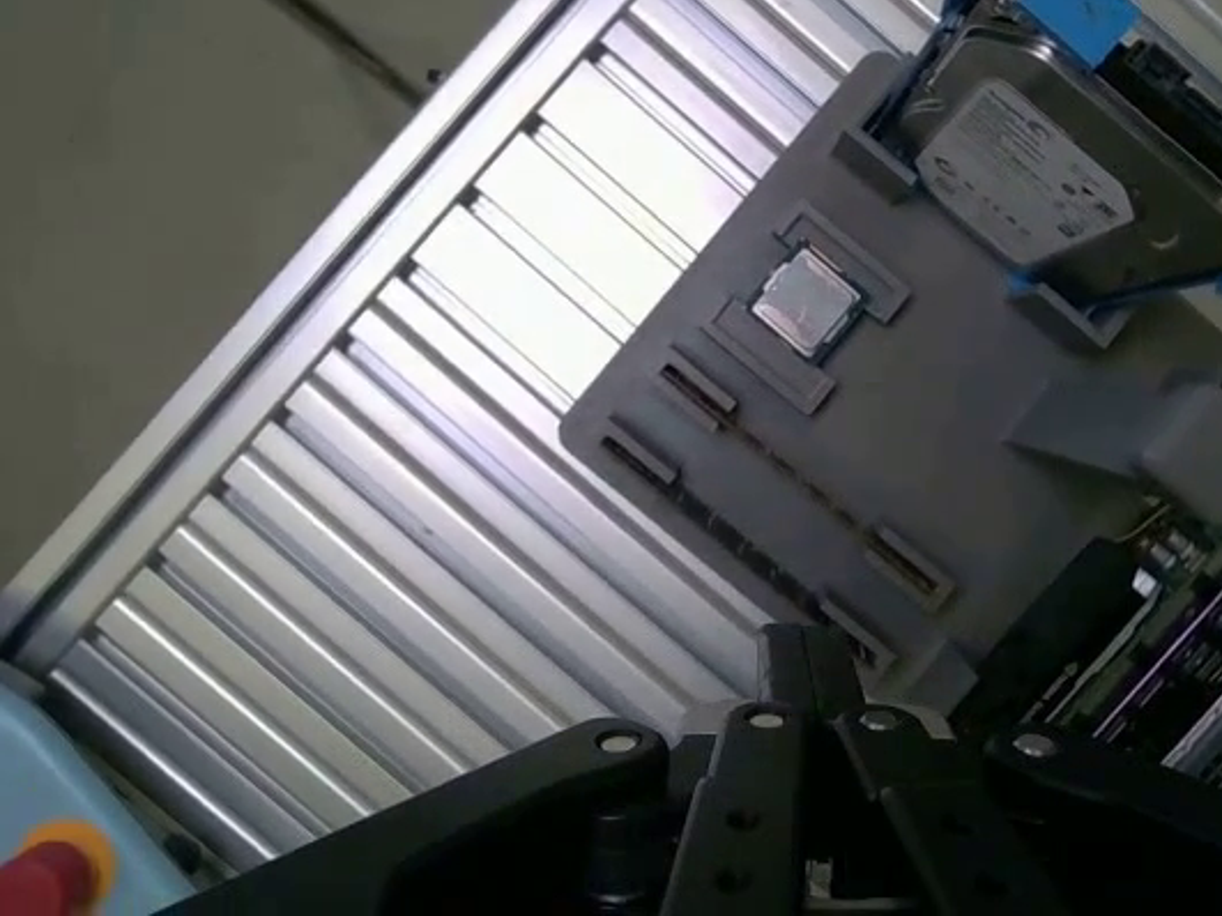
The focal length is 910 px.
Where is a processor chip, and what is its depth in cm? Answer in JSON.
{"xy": [806, 304], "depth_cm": 35.6}
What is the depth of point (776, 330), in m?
0.357
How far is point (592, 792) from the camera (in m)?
0.097
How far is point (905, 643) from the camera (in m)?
0.370
